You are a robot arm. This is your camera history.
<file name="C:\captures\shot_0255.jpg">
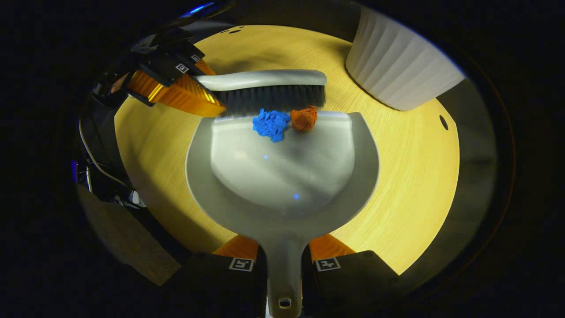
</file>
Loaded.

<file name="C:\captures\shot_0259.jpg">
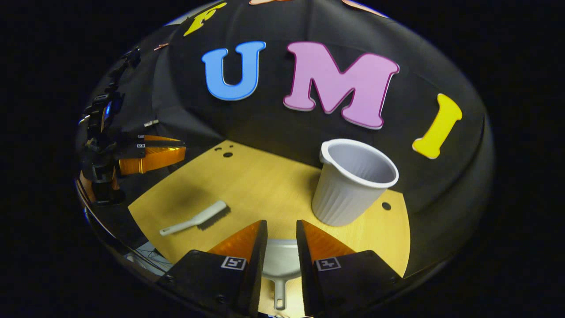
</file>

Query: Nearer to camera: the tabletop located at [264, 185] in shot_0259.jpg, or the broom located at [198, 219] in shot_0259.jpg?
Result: The broom.
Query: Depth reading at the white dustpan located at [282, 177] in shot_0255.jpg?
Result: The depth is 17 cm.
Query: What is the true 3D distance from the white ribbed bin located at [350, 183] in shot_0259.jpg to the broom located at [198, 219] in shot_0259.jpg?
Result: Around 38 cm.
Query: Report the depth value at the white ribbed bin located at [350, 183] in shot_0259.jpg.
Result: Approximately 26 cm.
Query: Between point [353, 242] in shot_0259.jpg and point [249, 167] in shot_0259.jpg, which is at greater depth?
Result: Point [249, 167] in shot_0259.jpg lies farther out.
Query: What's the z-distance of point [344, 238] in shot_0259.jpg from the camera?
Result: I'd estimate 34 cm.
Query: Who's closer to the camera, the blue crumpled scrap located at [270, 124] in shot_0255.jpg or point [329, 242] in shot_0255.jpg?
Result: That's point [329, 242] in shot_0255.jpg.
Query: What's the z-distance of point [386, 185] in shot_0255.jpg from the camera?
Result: About 18 cm.
